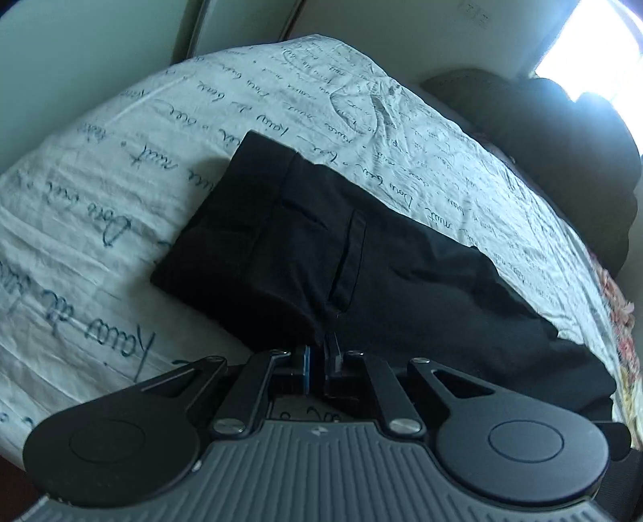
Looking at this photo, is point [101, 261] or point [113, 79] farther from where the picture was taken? point [113, 79]
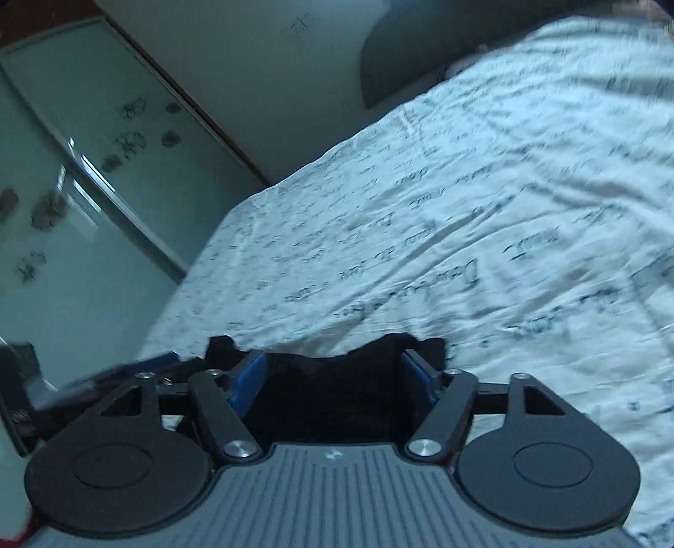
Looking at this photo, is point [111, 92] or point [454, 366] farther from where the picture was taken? point [111, 92]
